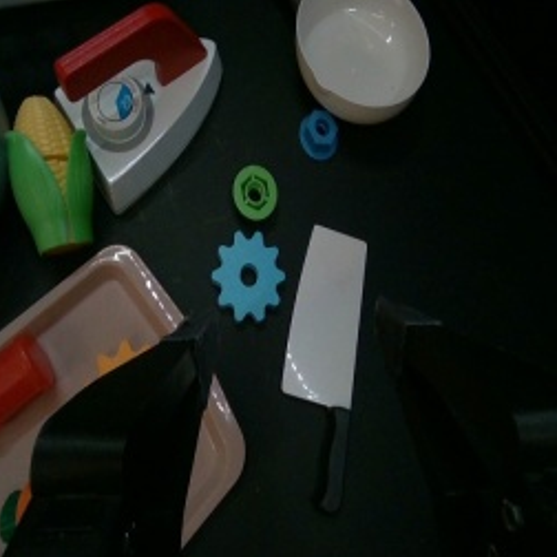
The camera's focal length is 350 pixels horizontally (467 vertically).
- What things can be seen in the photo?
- toy iron, toy corn, cleaver, blue gear, green round piece, blue nut, white pan or bowl, pink tray
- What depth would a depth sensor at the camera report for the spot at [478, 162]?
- 32.5 cm.
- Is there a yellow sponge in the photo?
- No, there isn't.
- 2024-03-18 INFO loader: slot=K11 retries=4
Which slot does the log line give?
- K11
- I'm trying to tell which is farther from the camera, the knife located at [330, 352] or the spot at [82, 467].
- The knife located at [330, 352] sits farther back.
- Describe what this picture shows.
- A robot gripper's dark fingers are over a black surface with toys on it, including a cleaver, an iron, an ear of corn, a gear, a white pan or bowl and a pale pink tray.
